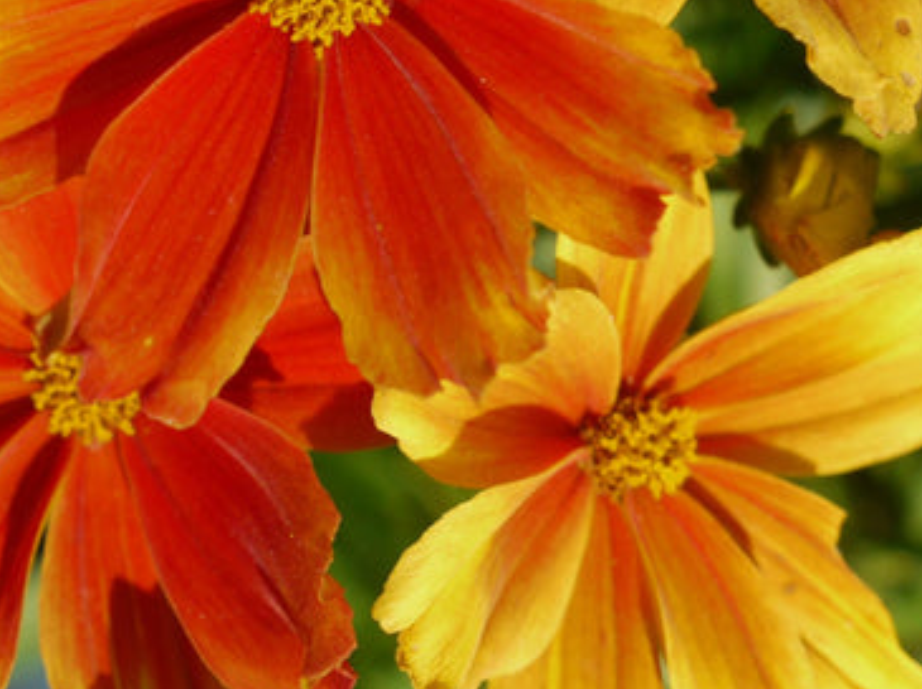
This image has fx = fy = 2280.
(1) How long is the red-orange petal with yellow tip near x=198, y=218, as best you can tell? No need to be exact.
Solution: Maybe 2 centimetres.
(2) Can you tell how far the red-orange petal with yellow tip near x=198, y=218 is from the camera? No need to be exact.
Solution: 12 centimetres.
